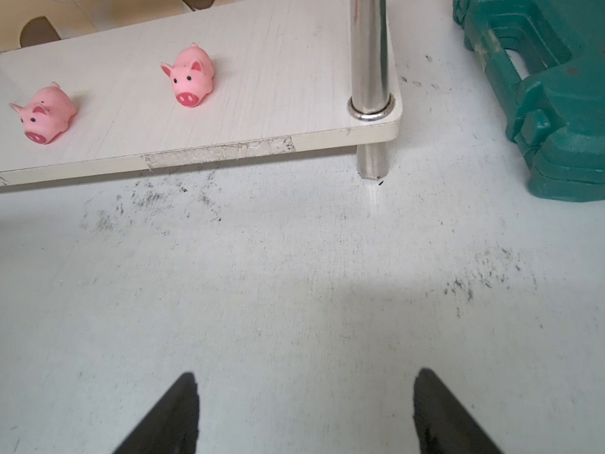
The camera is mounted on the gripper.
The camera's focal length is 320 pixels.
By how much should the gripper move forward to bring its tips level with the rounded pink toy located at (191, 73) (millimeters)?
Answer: ~209 mm
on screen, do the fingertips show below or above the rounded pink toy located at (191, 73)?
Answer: below
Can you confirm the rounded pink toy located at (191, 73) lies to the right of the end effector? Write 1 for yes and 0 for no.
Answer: 0
